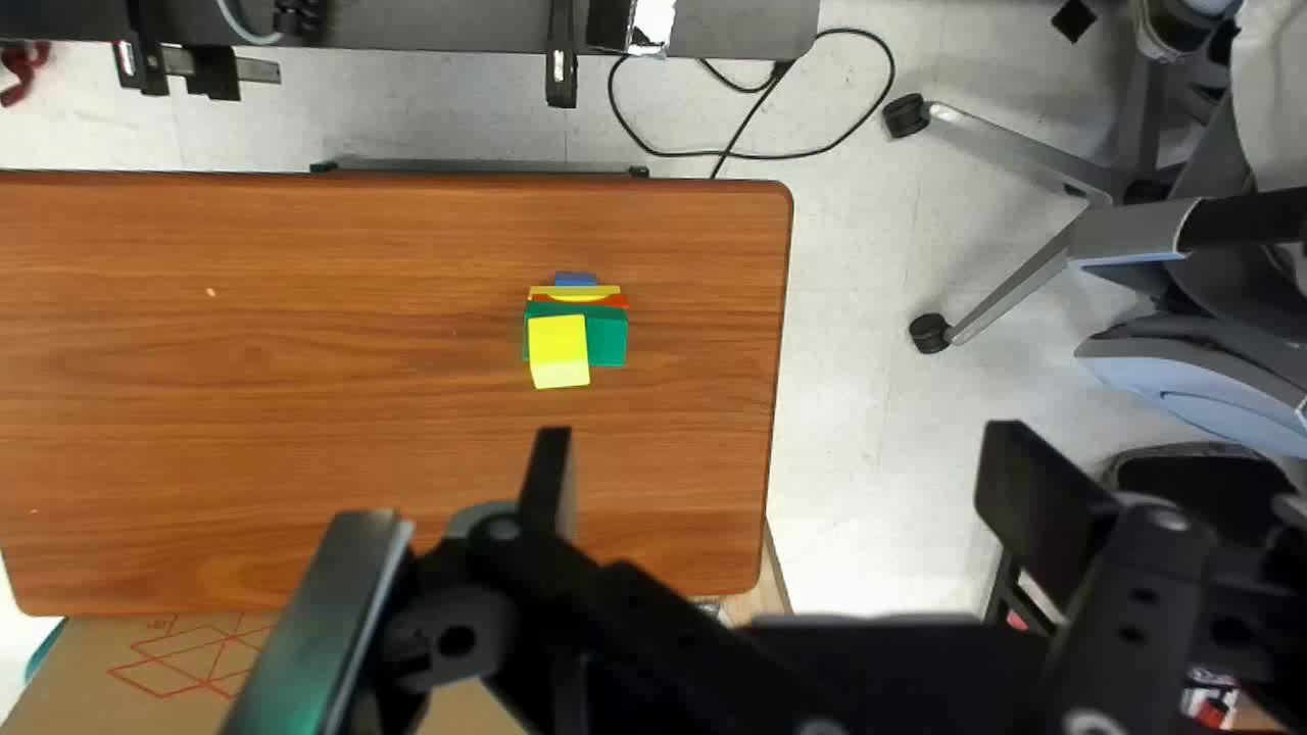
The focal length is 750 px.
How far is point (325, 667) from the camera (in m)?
0.085
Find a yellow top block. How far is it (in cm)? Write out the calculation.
Location: (555, 333)
Edges: (554, 317), (561, 387)
Span in pixels = sqrt((561 - 554)**2 + (387 - 317)**2) = 70 px
Real span ~ 3.6 cm
Depth = focal length * real span / span in pixels = 750 * 3.6 / 70 = 38.6 cm
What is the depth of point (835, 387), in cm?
135.6
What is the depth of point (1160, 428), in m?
1.443
